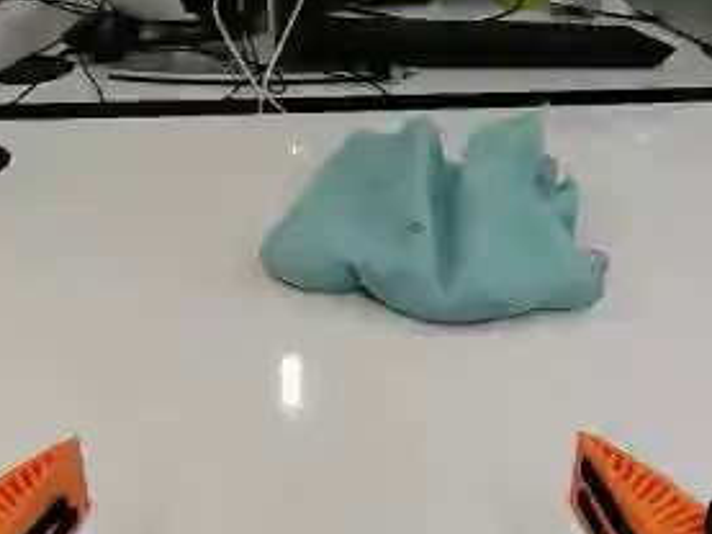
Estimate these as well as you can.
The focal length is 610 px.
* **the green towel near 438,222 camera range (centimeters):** 41.0
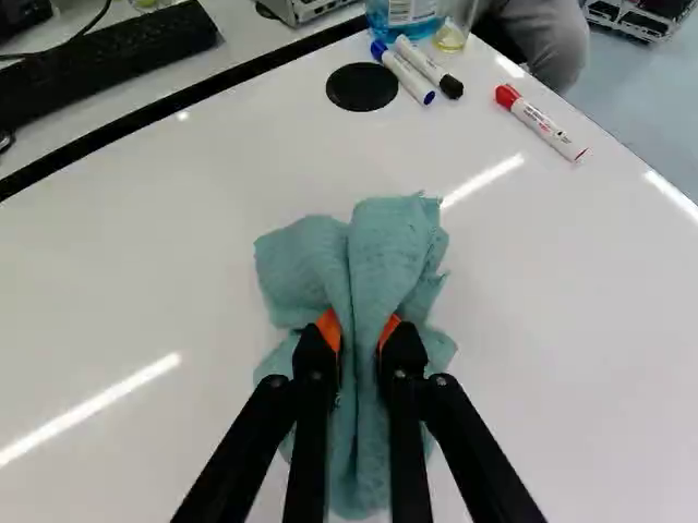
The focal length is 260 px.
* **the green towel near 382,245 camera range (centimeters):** 13.6
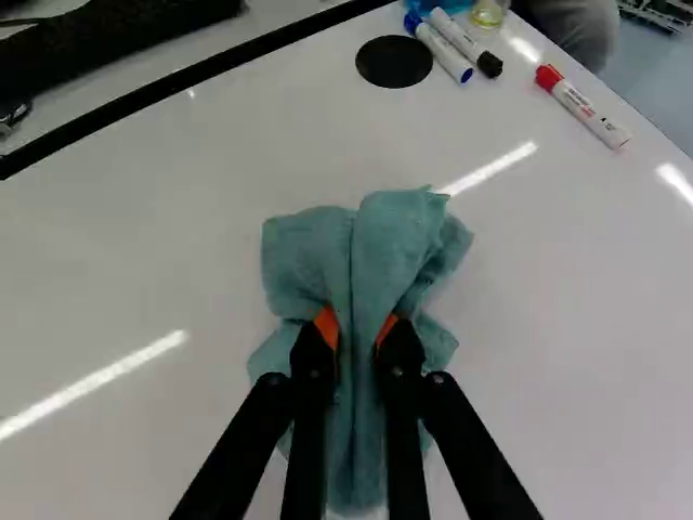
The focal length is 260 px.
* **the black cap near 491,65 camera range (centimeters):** 28.1
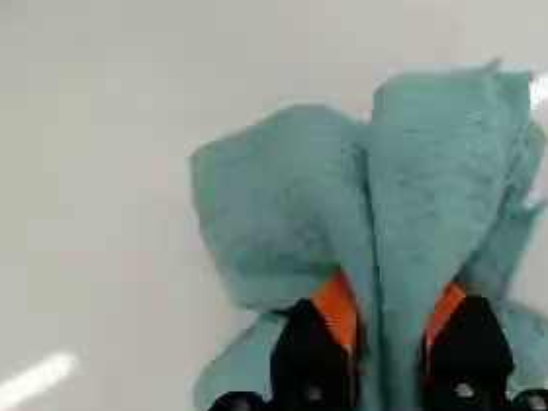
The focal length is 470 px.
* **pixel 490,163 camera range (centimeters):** 12.8
